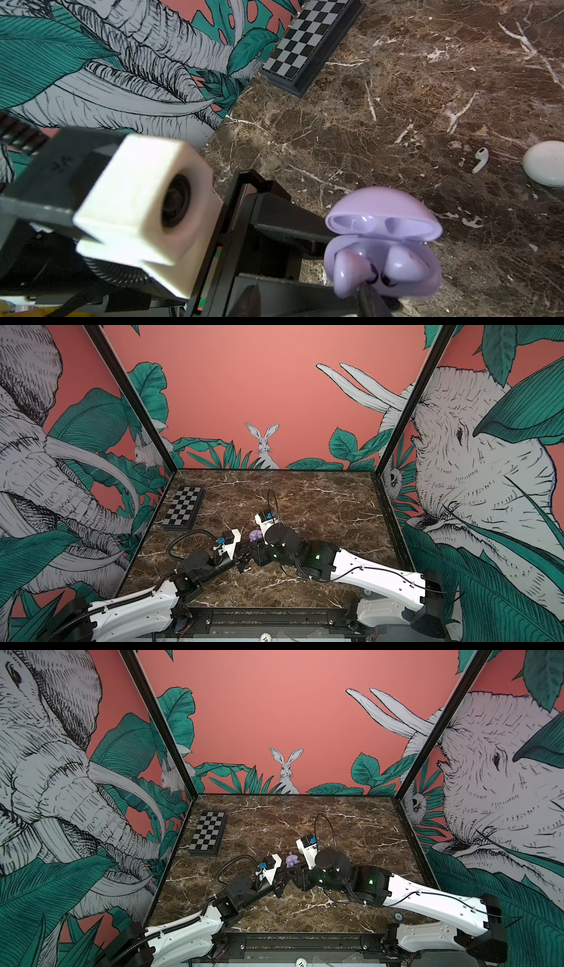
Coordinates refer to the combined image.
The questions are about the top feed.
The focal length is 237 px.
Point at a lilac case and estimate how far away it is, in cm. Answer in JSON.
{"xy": [380, 206], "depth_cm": 9.9}
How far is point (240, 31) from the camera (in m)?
0.61
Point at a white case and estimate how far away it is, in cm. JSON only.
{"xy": [554, 163], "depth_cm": 25.9}
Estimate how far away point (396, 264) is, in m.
0.10
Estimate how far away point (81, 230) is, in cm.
7.0
